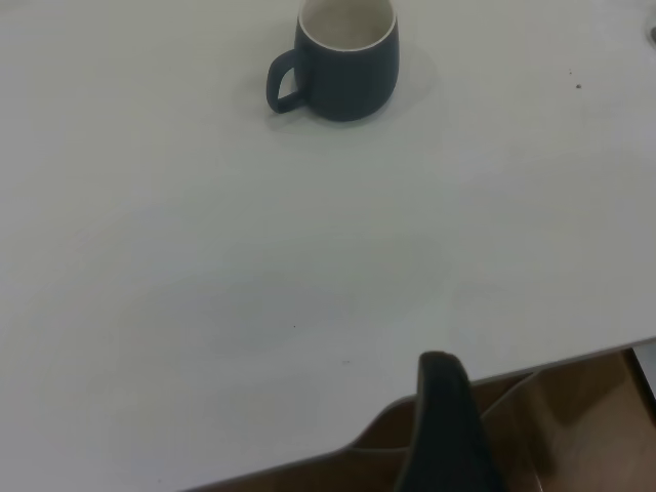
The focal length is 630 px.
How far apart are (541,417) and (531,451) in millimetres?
69

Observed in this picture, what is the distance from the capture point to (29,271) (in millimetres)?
506

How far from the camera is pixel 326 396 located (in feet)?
1.54

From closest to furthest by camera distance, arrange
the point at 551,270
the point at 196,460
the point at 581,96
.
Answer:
the point at 196,460, the point at 551,270, the point at 581,96

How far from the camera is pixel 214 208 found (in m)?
0.53

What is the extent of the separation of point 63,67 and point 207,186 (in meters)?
0.19

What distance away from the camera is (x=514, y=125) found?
0.57 m

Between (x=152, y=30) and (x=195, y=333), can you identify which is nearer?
(x=195, y=333)

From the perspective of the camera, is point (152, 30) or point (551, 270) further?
point (152, 30)

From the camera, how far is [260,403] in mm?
466

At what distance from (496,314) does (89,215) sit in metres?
0.34

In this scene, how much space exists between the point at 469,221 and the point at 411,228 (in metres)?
0.05

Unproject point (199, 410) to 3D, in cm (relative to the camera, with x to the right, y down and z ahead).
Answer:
(-10.0, 11.6, 46.3)

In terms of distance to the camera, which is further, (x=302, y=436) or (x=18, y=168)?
(x=18, y=168)

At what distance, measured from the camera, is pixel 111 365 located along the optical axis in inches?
18.73

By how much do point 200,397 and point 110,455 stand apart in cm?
7.2

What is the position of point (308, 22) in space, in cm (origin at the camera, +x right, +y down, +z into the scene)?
(-2.3, -19.7, 53.6)

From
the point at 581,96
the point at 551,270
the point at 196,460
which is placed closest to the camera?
the point at 196,460

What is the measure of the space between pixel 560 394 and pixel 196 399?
96.6cm

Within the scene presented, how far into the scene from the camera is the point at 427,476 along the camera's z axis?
8.6 cm

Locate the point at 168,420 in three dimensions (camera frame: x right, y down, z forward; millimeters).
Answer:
(-121, 122, 460)

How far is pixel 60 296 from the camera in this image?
0.50 m

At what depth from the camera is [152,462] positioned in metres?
0.45
